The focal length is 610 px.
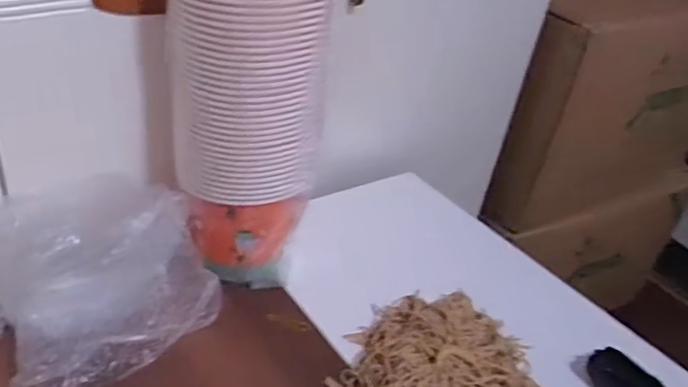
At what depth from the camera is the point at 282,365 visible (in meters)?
0.690

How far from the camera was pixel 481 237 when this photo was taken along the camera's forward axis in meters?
1.007

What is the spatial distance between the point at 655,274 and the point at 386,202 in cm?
180.7

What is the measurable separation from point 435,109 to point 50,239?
97.3cm

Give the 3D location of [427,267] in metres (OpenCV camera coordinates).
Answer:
(0.145, 0.133, 1.126)

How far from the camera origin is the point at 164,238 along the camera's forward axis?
711 mm

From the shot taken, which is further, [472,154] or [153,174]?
[472,154]

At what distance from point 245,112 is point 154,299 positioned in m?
0.240

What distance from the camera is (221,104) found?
0.658m

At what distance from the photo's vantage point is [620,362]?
0.753 metres

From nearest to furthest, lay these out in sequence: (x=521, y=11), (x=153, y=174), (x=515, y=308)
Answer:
(x=153, y=174) → (x=515, y=308) → (x=521, y=11)

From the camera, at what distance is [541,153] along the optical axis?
4.450 feet

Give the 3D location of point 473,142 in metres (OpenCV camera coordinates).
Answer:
(0.276, -0.112, 1.388)

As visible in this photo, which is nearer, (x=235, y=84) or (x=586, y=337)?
(x=235, y=84)

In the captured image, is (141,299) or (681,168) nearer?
(141,299)

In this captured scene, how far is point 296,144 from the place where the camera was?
706 millimetres

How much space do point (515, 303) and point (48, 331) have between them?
2.256 ft

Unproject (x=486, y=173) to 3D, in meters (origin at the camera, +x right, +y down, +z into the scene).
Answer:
(0.305, -0.044, 1.398)

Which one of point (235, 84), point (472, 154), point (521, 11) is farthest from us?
point (472, 154)

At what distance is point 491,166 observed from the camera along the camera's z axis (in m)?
1.375

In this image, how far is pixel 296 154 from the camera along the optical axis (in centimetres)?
71.3

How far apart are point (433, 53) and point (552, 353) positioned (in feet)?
2.212

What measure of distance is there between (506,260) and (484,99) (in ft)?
1.472
